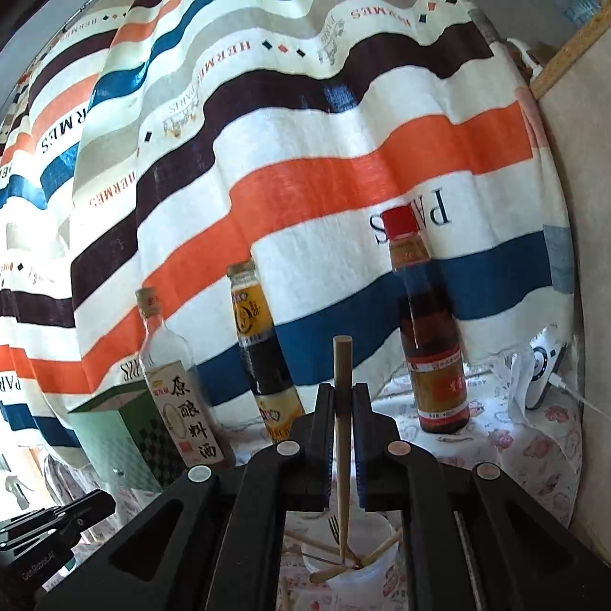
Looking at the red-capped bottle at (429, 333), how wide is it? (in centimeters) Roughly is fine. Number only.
6
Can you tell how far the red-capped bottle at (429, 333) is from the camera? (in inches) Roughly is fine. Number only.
11
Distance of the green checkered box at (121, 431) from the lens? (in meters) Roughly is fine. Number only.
0.26
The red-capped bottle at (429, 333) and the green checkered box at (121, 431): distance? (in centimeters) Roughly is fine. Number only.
39
